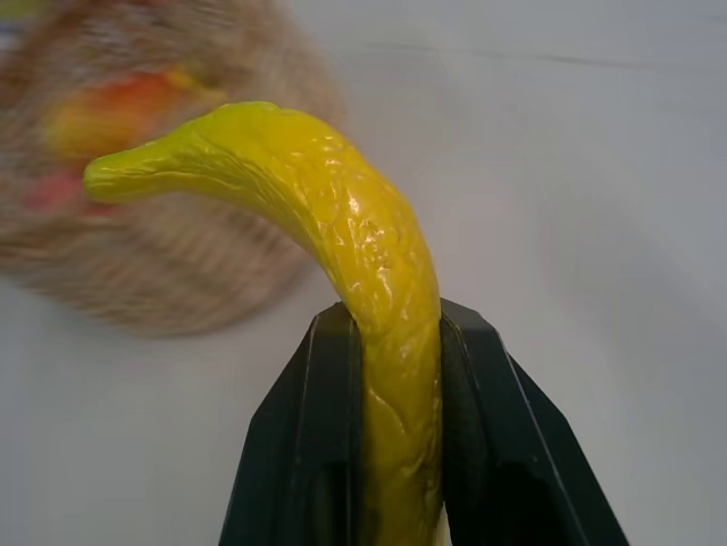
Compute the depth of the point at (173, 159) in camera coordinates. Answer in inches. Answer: approximately 4.1 in
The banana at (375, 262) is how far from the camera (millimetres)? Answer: approximately 77 mm
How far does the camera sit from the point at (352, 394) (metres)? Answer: approximately 0.060 m
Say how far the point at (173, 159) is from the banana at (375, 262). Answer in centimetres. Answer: approximately 5.9 cm
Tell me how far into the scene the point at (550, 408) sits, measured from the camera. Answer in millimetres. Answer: approximately 62 mm
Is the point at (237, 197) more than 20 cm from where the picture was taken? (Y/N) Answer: N
